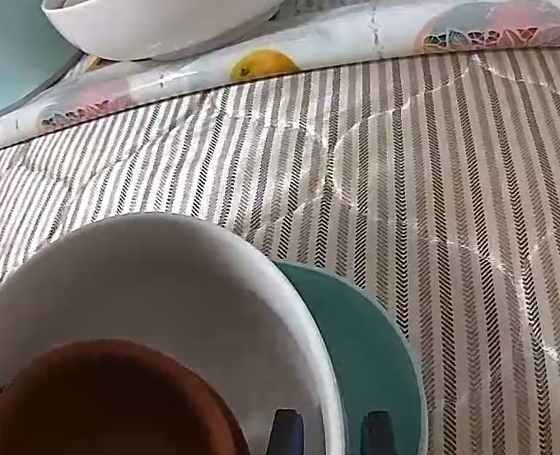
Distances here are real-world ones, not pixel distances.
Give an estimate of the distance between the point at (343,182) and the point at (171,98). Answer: ~13.6 centimeters
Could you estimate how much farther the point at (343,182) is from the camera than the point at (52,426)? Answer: ~10.1 centimeters
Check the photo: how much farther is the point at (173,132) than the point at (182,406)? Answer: ~16.0 centimeters
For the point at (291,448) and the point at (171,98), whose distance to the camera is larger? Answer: The point at (171,98)
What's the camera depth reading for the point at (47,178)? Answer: ~30.3 centimeters
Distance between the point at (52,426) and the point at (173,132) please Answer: ~19.0 centimeters
